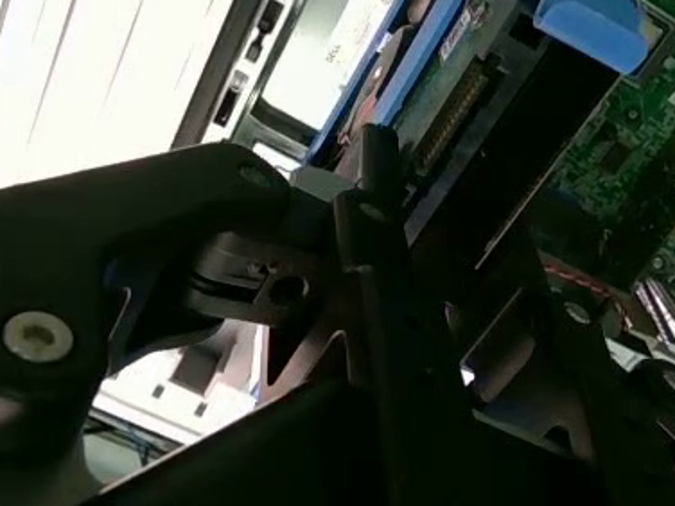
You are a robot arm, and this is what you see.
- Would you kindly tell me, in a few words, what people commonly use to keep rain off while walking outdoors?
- An umbrella or raincoat
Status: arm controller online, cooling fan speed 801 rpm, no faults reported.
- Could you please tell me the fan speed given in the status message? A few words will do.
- 801 rpm
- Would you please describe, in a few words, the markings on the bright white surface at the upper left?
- Thin, dark slanting lines
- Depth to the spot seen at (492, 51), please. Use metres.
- 0.128 meters.
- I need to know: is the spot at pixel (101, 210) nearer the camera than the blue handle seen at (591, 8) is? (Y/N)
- Y.
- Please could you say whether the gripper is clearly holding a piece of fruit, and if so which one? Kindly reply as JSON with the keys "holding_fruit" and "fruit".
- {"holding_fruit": false, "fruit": null}
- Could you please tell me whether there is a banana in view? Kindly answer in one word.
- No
